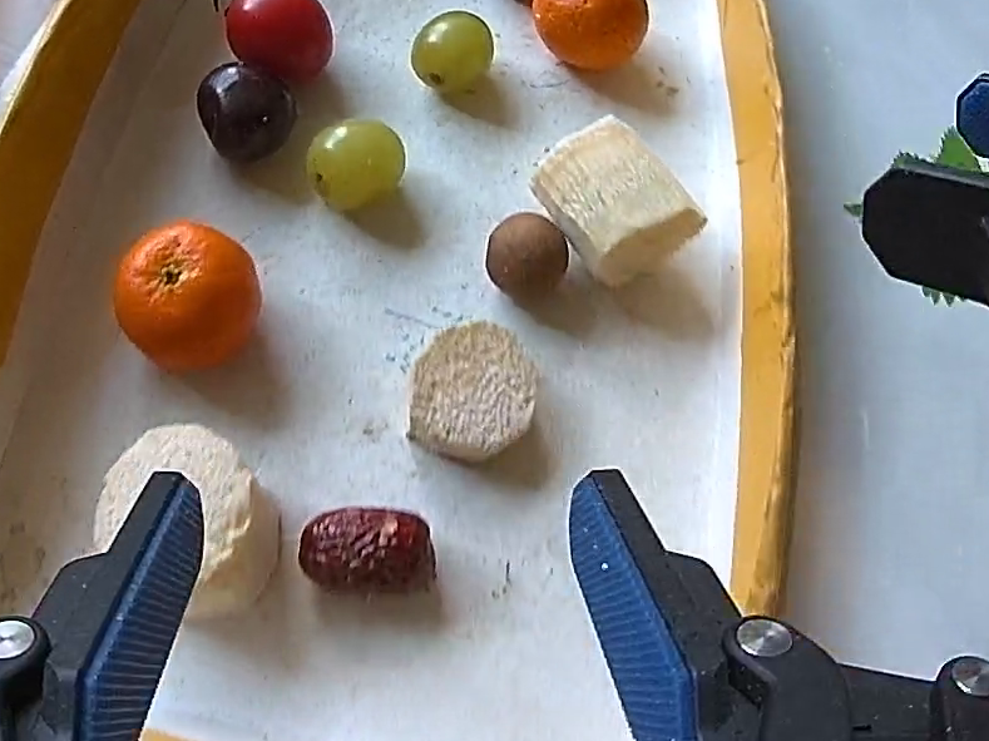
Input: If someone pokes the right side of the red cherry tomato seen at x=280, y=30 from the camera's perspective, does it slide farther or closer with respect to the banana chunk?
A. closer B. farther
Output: B.
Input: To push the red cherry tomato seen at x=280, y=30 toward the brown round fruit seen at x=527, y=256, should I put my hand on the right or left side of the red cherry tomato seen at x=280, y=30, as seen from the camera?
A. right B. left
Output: B.
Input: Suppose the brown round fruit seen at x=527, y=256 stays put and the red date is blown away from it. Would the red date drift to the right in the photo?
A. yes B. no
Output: B.
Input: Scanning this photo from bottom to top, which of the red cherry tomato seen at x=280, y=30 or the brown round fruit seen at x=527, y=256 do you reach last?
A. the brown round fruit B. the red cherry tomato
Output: B.
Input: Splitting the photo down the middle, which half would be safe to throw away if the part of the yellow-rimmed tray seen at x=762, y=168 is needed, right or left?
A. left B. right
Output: A.
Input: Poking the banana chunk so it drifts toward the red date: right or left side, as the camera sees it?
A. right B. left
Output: A.
